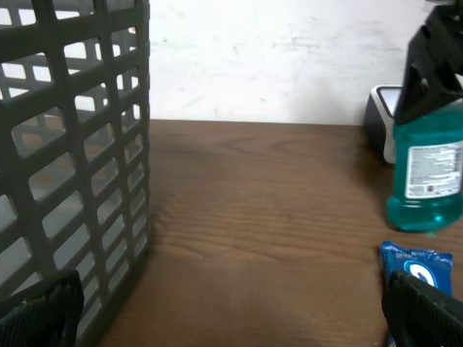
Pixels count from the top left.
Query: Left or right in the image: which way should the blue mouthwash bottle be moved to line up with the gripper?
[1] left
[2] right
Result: [1]
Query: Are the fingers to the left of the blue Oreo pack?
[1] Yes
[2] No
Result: [1]
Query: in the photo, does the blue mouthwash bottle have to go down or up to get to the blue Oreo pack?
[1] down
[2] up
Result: [1]
